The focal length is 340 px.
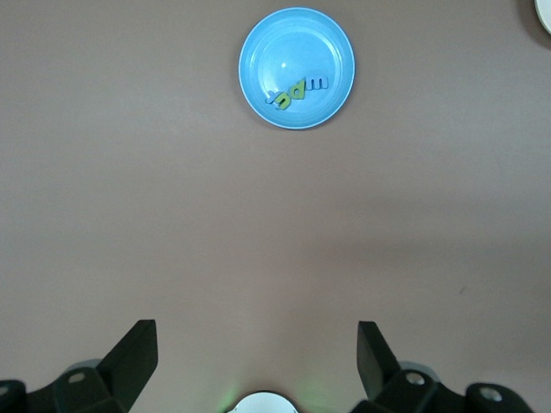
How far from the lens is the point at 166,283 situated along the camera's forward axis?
68.8 cm

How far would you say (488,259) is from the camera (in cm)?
65.7

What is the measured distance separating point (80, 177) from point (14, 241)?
19.8 centimetres

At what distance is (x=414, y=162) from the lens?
632 millimetres

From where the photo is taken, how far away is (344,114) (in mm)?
622

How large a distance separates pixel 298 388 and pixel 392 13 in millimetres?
750

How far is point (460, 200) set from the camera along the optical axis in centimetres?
64.0

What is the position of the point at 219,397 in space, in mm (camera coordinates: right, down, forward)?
(-121, 412, 726)

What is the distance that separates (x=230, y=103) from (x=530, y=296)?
69.6 centimetres

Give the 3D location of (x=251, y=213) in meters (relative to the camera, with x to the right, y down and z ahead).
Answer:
(-0.047, 0.014, 0.658)

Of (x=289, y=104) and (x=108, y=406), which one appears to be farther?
(x=289, y=104)

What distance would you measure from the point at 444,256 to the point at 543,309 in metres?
0.234

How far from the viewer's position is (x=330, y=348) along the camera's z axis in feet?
2.291

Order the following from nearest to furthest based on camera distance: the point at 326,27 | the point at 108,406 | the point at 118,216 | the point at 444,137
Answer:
1. the point at 108,406
2. the point at 326,27
3. the point at 444,137
4. the point at 118,216

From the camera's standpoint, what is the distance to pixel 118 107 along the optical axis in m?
0.634

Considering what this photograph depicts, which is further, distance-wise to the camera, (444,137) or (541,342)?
(541,342)

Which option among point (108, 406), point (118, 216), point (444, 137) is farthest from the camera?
point (118, 216)

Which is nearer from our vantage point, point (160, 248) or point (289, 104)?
point (289, 104)

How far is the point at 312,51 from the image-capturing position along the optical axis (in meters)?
0.601

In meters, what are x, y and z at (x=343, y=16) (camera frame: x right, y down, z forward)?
(0.119, -0.332, 0.595)

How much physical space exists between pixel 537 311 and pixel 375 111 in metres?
0.517

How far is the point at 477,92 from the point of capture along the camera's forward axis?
0.608 metres

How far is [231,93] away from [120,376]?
22.48 inches
